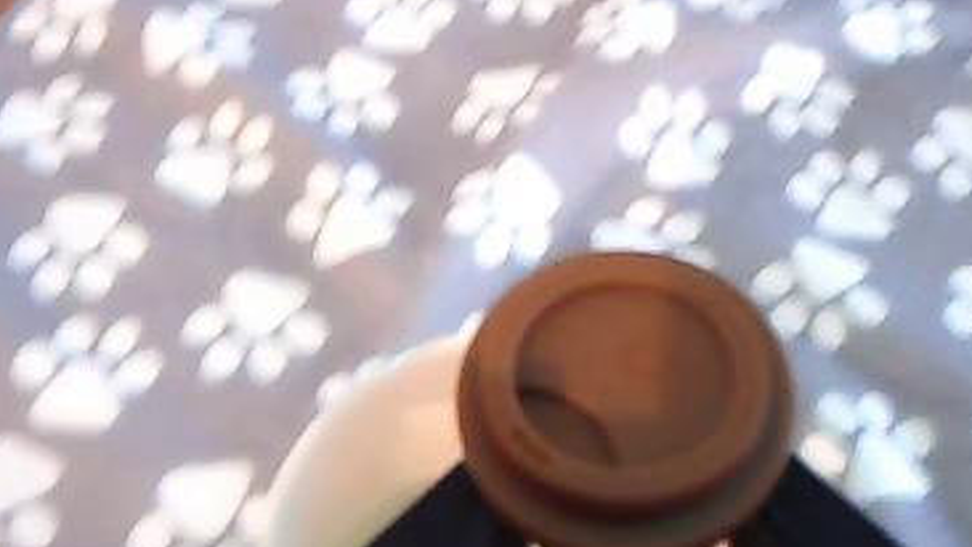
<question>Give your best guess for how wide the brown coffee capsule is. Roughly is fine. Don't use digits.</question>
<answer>Twenty-six millimetres.</answer>
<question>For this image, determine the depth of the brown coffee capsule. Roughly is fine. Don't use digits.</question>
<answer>Ninety-nine millimetres.</answer>
